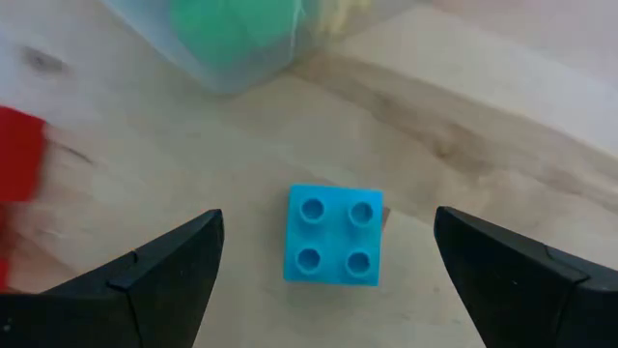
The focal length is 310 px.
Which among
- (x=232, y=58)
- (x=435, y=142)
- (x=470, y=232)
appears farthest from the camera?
(x=435, y=142)

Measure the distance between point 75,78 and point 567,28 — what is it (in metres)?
0.216

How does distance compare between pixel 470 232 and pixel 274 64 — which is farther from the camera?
pixel 274 64

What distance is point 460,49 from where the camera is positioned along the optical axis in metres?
0.137

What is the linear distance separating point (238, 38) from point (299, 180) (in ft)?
0.187

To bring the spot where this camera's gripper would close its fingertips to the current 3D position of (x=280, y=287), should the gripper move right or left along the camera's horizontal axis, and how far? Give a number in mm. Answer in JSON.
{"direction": "left", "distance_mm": 21}

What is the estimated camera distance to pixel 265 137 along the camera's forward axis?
0.427 ft

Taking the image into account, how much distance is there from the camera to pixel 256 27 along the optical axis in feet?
0.339

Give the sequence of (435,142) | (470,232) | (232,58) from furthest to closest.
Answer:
(435,142)
(232,58)
(470,232)

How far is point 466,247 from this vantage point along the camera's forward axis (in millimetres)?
89

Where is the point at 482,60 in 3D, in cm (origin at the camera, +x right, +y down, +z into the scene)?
(7.7, -5.0, 13.7)

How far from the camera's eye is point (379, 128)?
0.132m

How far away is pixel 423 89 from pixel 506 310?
9.1cm

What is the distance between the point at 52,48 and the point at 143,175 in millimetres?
68

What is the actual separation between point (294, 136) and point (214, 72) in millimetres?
43

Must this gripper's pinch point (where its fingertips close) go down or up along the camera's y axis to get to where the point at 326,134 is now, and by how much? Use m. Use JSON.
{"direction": "up", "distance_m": 0.035}

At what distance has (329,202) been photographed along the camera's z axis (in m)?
0.107

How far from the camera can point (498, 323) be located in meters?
0.078

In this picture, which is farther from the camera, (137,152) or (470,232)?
(137,152)

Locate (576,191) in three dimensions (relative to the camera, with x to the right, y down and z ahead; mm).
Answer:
(114, 7, 131)

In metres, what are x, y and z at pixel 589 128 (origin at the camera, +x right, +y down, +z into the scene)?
(0.122, -0.020, 0.135)

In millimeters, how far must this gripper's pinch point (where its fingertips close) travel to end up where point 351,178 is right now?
27

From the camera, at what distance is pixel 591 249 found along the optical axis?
0.128 metres

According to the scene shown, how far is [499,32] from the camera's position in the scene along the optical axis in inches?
5.47

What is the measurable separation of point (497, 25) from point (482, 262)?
0.113 metres

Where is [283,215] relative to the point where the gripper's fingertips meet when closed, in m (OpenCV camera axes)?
(-0.020, -0.002, 0.017)
